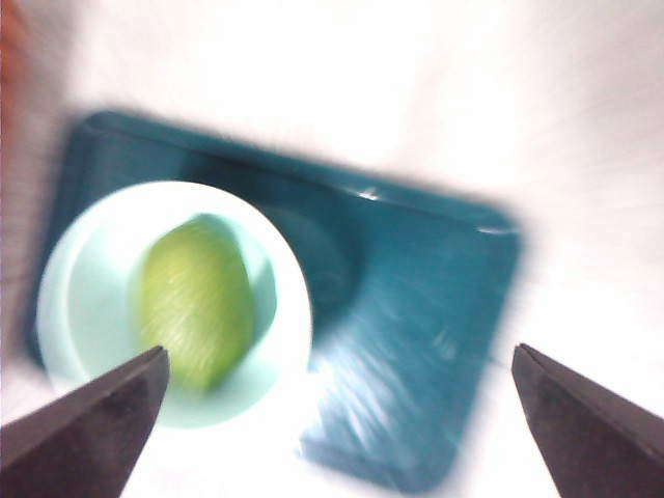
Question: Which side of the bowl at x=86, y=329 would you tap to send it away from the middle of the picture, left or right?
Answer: right

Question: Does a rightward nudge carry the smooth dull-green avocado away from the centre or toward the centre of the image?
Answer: toward the centre

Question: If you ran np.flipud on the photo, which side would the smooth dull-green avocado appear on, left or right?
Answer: left

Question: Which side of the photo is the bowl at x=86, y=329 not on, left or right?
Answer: right

